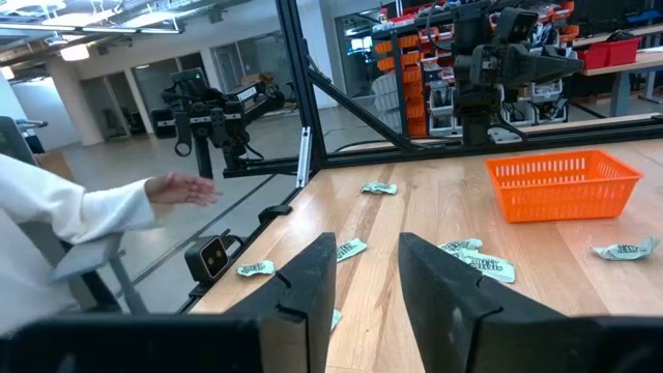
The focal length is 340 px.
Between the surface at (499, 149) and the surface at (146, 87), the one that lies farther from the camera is the surface at (146, 87).
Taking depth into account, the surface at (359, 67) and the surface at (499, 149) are fourteen feet apart.
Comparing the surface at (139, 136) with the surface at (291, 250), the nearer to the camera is the surface at (291, 250).
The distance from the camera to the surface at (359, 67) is fifteen feet.
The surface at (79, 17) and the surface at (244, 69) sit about seven feet from each other.
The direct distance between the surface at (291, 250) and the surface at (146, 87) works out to seventeen feet.
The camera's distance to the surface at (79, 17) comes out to fourteen feet.
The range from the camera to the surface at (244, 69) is sixteen feet.
